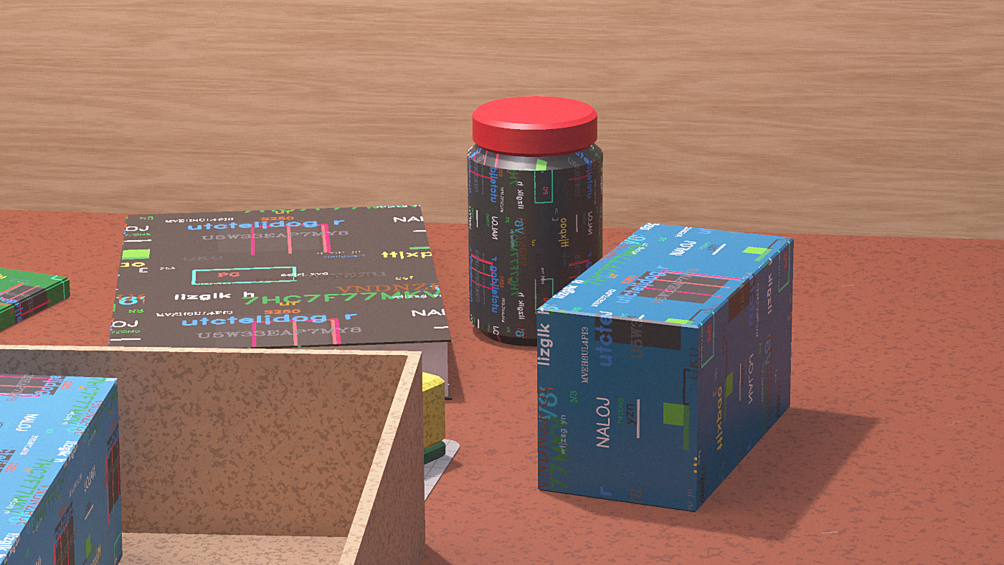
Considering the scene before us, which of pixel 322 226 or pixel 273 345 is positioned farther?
pixel 322 226

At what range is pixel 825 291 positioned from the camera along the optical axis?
1321 millimetres

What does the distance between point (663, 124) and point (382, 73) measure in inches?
6.32

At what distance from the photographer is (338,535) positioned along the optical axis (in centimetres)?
102.6

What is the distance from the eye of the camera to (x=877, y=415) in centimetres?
115.6

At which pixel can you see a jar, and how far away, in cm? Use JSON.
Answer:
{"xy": [530, 209], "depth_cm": 122.1}

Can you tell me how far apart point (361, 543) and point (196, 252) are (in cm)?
48.0

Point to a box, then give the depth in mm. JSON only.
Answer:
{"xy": [664, 365], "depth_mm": 1042}

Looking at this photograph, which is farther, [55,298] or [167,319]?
[55,298]

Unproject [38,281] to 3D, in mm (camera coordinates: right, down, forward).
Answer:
(-221, -1, 1314)

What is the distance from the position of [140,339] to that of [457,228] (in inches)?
11.46

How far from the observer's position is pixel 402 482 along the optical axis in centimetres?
94.9

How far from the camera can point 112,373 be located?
101.3 centimetres

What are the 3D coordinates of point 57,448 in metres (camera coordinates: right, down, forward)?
(-0.149, 0.056, 0.923)

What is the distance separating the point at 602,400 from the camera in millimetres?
1056

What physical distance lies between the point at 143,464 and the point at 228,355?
5.5cm

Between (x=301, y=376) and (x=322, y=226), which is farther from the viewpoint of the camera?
(x=322, y=226)

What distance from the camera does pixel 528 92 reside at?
1.542 meters

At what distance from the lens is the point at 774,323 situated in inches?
44.44
